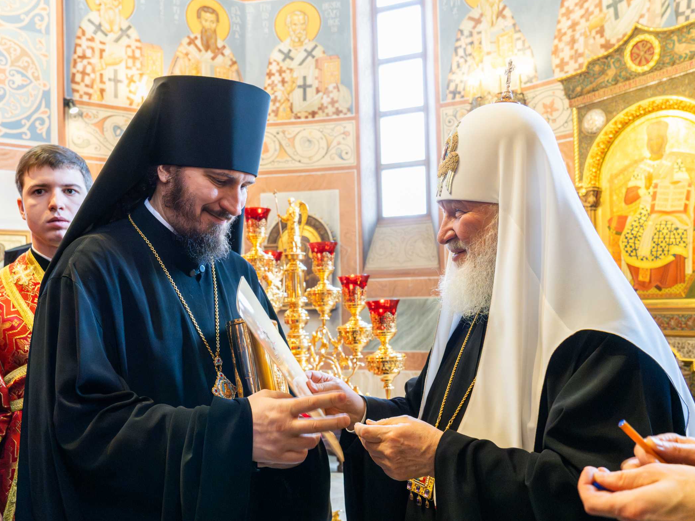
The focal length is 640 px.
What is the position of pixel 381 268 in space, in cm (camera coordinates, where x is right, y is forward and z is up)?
(52, 988, -12)

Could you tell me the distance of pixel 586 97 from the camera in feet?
24.2

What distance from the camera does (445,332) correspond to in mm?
2377

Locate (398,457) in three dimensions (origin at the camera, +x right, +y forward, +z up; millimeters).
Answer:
(142, 1783, -552)

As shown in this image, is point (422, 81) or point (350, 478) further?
point (422, 81)

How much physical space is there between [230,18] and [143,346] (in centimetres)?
958

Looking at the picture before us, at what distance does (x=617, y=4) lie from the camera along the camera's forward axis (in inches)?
292

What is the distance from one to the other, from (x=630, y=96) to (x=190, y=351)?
626 centimetres

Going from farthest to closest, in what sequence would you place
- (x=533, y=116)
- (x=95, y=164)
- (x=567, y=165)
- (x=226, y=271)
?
(x=95, y=164), (x=567, y=165), (x=226, y=271), (x=533, y=116)

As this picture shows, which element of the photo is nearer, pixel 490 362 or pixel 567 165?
pixel 490 362

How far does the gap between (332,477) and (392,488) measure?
14.8 feet

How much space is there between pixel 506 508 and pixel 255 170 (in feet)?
5.04

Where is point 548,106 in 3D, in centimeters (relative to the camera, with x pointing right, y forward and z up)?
(266, 840, 203)

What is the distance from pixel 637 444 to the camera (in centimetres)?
127

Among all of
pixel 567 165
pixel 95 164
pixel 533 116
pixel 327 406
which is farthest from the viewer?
pixel 95 164

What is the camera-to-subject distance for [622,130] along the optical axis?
702 cm

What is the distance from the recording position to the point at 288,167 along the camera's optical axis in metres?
10.3

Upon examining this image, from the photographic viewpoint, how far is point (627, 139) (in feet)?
22.9

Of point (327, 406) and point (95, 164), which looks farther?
point (95, 164)

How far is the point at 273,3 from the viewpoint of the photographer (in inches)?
418

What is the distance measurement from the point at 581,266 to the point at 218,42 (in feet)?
32.1

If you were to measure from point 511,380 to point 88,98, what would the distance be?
351 inches

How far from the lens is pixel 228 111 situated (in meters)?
2.50
